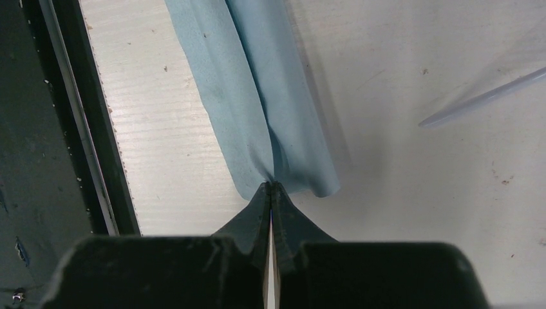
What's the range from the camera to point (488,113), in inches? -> About 5.3in.
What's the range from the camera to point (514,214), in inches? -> About 5.7in.
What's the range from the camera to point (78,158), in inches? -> About 7.1in.
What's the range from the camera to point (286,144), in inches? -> About 5.7in.
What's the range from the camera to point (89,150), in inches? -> About 7.0in.
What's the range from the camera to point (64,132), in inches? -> About 6.9in.
